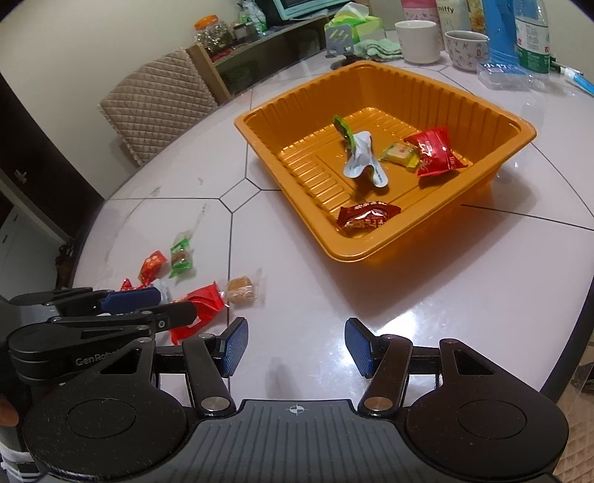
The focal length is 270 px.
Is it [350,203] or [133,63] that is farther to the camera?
[133,63]

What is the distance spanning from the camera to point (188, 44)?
3.191 feet

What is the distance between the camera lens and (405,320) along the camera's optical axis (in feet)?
0.61

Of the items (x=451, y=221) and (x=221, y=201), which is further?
(x=221, y=201)

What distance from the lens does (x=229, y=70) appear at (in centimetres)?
118.0

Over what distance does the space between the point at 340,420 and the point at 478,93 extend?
470mm

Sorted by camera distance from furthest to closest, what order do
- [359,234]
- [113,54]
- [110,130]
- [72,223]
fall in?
[72,223], [110,130], [113,54], [359,234]

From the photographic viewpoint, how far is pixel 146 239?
1.195ft

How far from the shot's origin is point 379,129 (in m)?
0.32

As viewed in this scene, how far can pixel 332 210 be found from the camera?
26.4 cm

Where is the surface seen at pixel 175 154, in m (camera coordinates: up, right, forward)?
(0.210, -0.247, 0.506)

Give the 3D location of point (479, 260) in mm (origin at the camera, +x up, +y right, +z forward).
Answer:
(-3, 146, 188)

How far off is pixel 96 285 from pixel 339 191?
1.285 ft

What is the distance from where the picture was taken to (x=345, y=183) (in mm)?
280

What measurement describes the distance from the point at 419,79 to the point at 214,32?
112.0 centimetres

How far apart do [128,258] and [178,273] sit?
5.21 inches

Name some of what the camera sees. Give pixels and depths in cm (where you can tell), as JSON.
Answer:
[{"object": "water bottle", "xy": [531, 33]}, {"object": "orange tray", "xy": [297, 207], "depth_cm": 19.1}]

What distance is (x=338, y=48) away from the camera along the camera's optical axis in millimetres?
448
